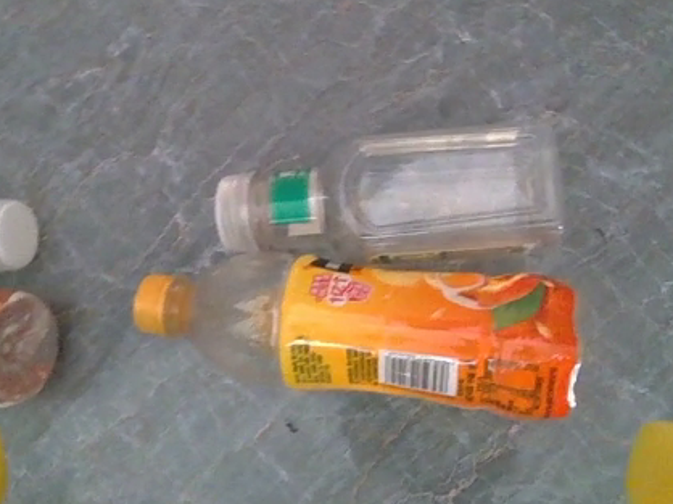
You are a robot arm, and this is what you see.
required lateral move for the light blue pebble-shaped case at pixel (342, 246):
not visible
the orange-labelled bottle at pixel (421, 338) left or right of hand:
right
